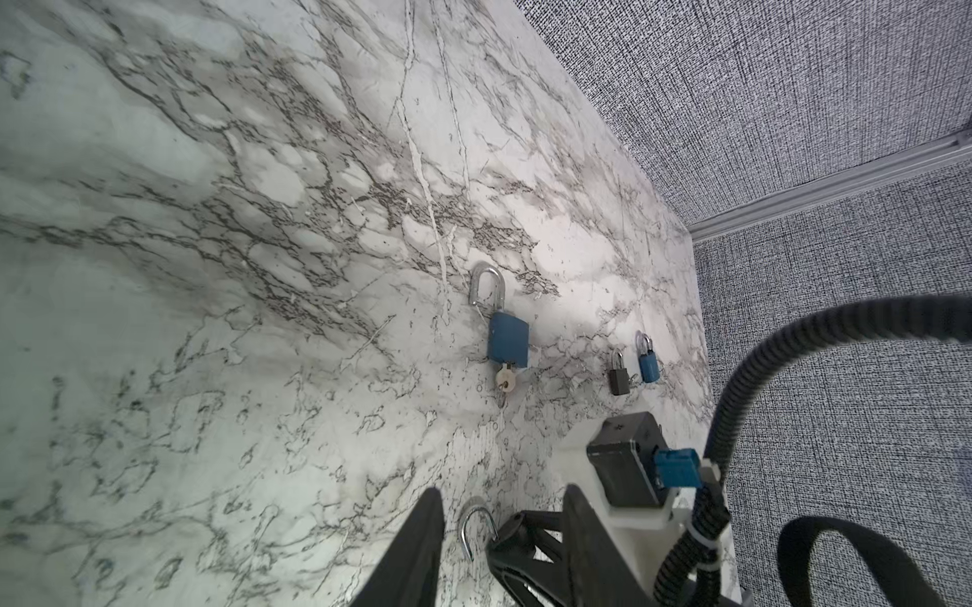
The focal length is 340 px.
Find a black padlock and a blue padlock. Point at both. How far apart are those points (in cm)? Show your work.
Black padlock: at (619, 382), depth ≈ 39.8 cm
Blue padlock: at (643, 342), depth ≈ 48.8 cm
Difference across the image ≈ 7.5 cm
Depth difference = 48.8 − 39.8 = 9.0 cm
Distance = √(difference across the image² + depth difference²) = √(7.5² + 9.0²) = 11.7 cm
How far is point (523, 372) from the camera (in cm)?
29.4
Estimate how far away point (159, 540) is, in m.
0.128
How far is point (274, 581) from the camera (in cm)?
14.9
